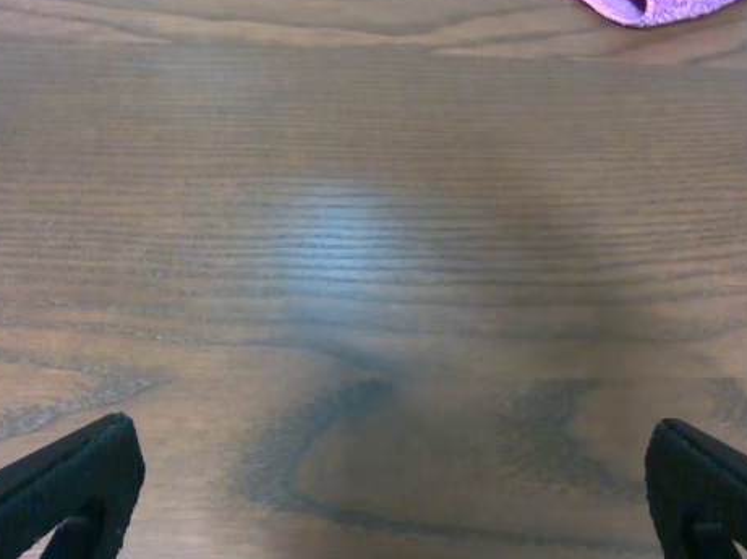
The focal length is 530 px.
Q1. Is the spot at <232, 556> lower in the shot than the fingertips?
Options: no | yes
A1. yes

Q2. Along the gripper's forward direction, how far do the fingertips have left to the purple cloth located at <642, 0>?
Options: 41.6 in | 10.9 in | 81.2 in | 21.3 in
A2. 10.9 in

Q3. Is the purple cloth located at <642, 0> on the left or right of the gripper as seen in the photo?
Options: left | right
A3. right

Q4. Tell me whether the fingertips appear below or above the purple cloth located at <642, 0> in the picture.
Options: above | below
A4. below

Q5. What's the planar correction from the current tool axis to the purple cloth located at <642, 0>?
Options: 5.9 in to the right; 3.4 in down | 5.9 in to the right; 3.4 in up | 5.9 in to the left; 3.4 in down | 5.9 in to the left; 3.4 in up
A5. 5.9 in to the right; 3.4 in up

